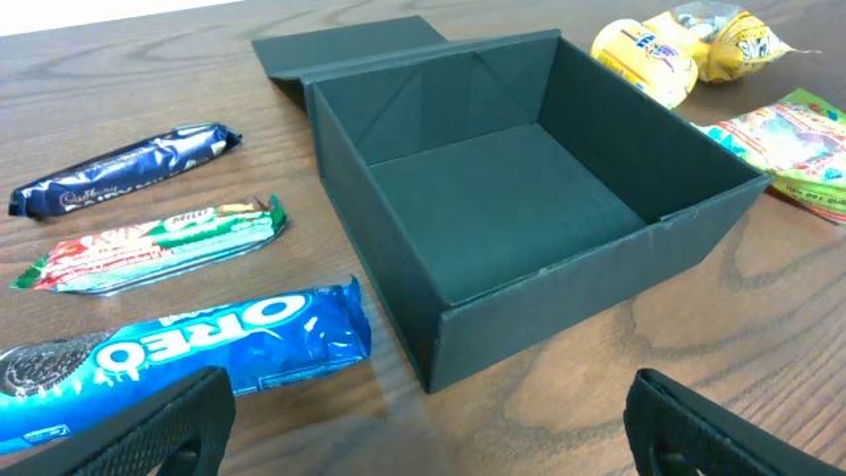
(1) If the dark-blue glossy plastic snack packet at (136, 165) were picked up and set down at the Oreo packet at (283, 337), which way would it have moved across the image: left or right?
Solution: right
(2) Toward the Oreo packet at (283, 337): does the dark-blue glossy plastic snack packet at (136, 165) go closer to the camera or farther from the camera?
Solution: closer
(3) The Oreo packet at (283, 337) is the destination. Which way should the green packet at (127, 257) be pushed: left or right?
Solution: right
